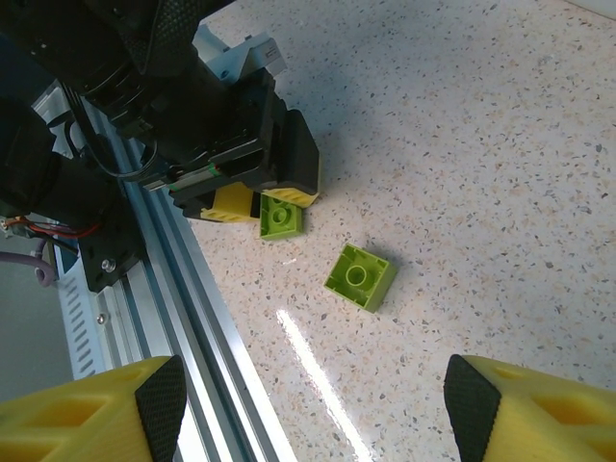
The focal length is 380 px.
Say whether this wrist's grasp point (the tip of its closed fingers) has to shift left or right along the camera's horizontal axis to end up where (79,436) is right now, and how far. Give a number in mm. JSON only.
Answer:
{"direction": "left", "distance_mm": 36}

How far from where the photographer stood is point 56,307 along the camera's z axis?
1.289 ft

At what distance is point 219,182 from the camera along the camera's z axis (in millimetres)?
217

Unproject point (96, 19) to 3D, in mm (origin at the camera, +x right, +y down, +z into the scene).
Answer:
(-87, -88, 152)

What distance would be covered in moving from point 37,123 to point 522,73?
38.0cm

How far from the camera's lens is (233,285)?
297 mm

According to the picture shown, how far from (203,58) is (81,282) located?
0.265 meters

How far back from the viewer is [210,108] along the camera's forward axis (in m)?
0.200

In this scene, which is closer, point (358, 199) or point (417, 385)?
point (417, 385)

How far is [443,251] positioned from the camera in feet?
0.765

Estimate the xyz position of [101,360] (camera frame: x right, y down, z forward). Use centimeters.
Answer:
(-18.6, 11.2, 33.4)

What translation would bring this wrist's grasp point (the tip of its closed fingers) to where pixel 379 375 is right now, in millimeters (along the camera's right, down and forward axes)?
(41, 50, 133)

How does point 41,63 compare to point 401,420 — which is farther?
point 401,420

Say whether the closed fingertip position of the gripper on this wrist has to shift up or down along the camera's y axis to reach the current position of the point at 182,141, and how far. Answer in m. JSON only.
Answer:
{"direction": "up", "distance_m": 0.084}

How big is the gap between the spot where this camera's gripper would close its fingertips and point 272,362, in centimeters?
17.8

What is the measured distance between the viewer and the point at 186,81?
18.6 centimetres

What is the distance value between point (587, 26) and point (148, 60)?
0.265 metres

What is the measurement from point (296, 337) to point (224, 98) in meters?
0.159

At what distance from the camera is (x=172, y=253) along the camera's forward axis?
1.138 ft

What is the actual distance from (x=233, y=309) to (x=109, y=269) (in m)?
0.147

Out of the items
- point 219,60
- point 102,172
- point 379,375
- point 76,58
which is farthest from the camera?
point 102,172

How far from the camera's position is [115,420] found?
62 millimetres

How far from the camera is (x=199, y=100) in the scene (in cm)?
19.4

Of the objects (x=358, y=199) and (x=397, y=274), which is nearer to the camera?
(x=397, y=274)

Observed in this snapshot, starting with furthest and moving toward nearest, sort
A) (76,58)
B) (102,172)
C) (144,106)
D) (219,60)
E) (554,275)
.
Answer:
(102,172) > (219,60) > (554,275) > (144,106) > (76,58)

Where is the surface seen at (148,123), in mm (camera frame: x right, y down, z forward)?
(-80, -55, 186)

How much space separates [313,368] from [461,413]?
0.171m
